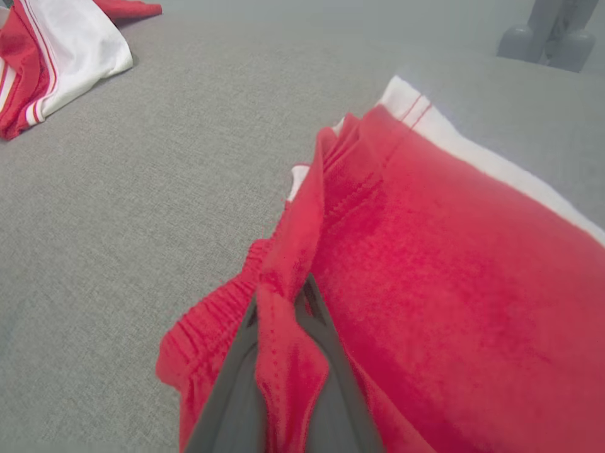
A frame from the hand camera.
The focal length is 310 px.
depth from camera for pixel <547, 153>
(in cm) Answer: Its depth is about 20.8 cm.
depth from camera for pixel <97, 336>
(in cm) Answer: Its depth is about 16.9 cm.
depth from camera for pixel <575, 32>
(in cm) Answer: Its depth is about 42.6 cm.
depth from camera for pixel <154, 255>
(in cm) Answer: Its depth is about 18.9 cm.
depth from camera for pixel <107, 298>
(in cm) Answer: Its depth is about 17.9 cm.
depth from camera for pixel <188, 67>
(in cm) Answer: Its depth is about 30.2 cm.
